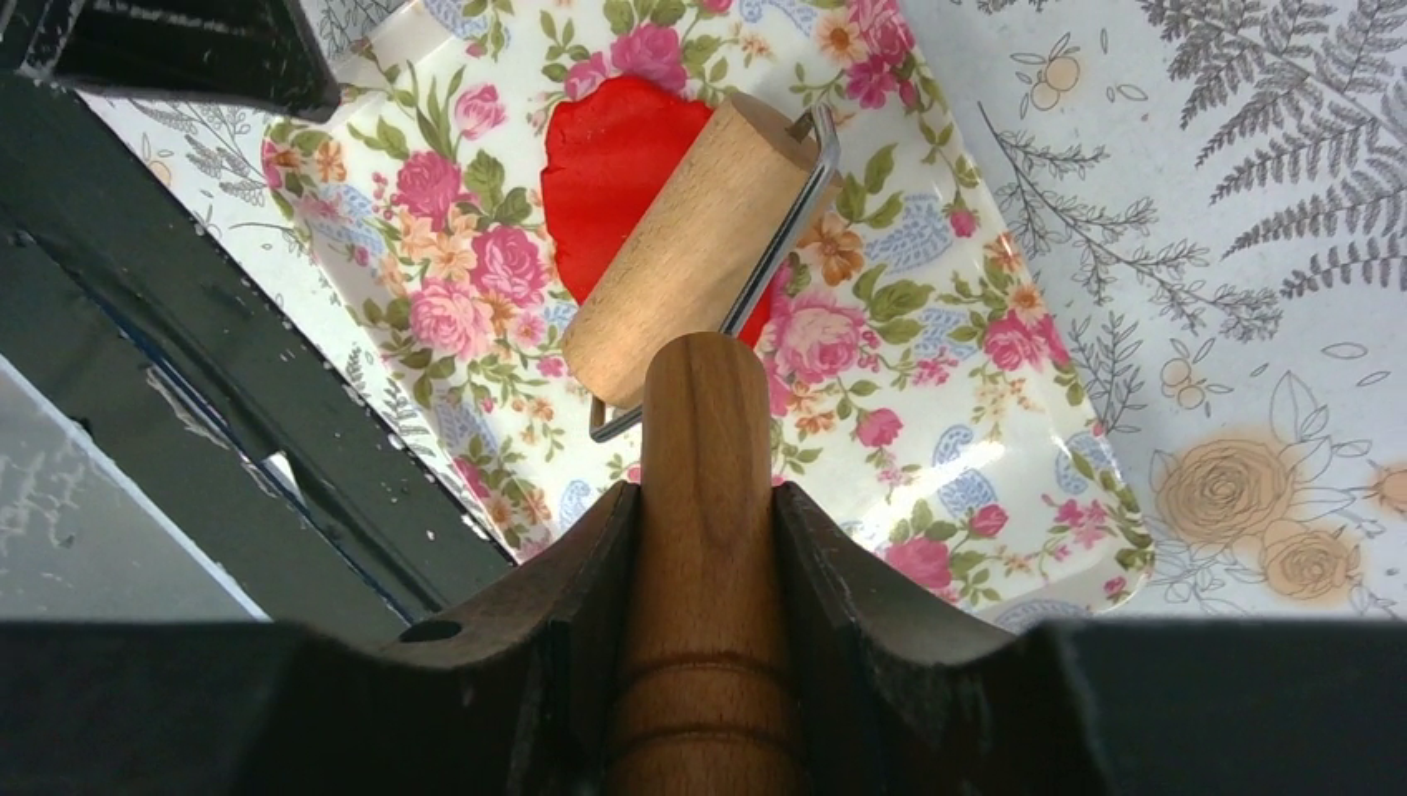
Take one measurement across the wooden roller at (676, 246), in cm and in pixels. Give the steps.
Physical size ≈ 3.4 cm
Edge pixels: (641, 222), (739, 289)
Size in pixels = √((739 - 641)² + (289 - 222)²) = 119 px
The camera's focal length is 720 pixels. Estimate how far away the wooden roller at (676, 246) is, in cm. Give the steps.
Depth = focal length × physical size / size in pixels = 720 × 3.4 / 119 = 20.6 cm
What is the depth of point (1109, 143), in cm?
22.2
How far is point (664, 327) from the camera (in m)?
0.205
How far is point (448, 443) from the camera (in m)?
0.284
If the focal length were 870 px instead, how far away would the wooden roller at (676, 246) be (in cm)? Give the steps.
Depth = focal length × physical size / size in pixels = 870 × 3.4 / 119 = 24.9 cm
